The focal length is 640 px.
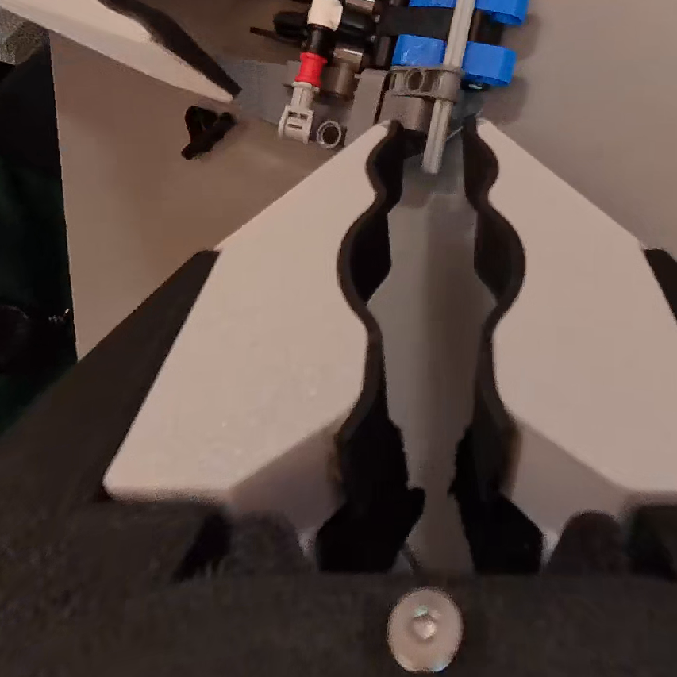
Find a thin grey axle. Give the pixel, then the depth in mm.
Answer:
(455, 51), 137 mm

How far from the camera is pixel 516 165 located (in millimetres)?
106

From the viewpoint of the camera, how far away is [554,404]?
72mm

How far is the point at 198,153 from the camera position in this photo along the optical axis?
222mm

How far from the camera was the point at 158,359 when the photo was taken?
0.083 metres

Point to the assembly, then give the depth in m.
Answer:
[413, 18], 0.147 m

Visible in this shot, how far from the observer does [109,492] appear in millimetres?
72

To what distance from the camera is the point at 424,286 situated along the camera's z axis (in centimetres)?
16.7

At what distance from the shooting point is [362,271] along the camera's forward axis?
0.323 ft
